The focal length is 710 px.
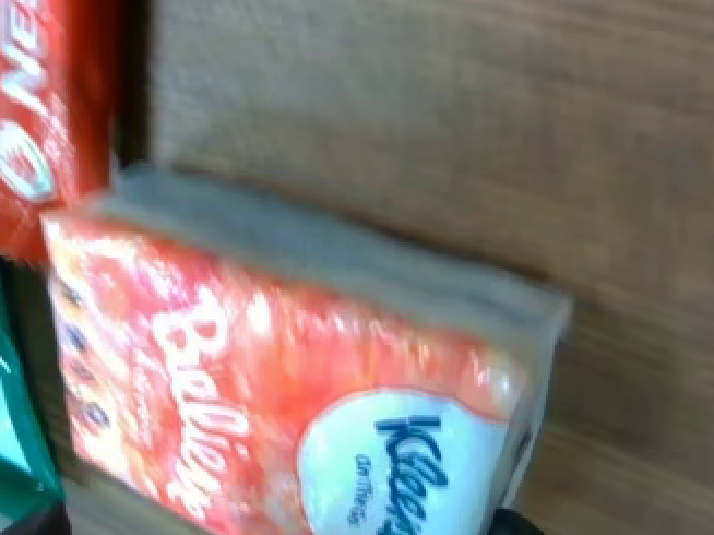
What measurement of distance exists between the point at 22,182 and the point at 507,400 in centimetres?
9.1

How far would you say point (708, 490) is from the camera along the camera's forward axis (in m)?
0.11

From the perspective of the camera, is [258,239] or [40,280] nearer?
[258,239]

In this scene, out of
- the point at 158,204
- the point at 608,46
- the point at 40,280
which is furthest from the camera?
the point at 40,280

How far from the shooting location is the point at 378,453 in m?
0.09

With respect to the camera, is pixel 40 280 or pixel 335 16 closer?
pixel 335 16

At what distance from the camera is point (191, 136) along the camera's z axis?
116 millimetres

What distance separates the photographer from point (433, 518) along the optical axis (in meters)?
0.09

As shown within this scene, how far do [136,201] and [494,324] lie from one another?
58mm

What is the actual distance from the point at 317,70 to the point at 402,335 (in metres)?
0.04

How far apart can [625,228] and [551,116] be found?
1.7cm

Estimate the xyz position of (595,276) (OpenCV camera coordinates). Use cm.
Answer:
(3.2, 0.1, 9.9)

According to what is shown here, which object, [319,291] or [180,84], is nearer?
[319,291]

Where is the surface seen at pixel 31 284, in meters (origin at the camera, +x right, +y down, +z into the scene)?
(-0.071, 0.004, 0.147)

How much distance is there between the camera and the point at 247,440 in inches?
3.99

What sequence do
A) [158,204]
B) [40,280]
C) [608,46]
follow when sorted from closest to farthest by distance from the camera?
[608,46], [158,204], [40,280]

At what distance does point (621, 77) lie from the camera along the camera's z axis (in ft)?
0.29

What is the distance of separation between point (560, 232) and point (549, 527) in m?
0.05

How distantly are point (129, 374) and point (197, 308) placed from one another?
2.0 cm

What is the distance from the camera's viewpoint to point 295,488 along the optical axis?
10.1 centimetres

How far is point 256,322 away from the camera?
9.4 centimetres

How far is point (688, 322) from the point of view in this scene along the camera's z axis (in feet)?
0.32

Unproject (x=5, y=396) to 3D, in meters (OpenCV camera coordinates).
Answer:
(-0.081, 0.030, 0.155)
